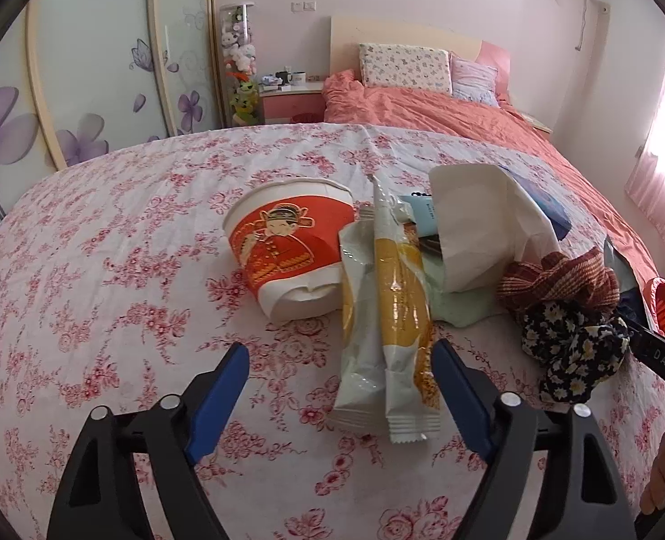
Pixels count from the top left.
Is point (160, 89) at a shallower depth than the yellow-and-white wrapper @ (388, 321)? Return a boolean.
false
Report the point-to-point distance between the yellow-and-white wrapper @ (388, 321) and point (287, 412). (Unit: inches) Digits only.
3
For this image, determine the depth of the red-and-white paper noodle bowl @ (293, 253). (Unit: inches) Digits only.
6
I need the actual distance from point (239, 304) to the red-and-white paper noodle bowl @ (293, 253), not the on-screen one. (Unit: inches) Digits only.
2
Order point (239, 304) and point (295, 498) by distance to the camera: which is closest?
point (295, 498)
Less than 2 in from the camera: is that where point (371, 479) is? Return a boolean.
false
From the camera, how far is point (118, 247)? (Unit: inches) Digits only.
8
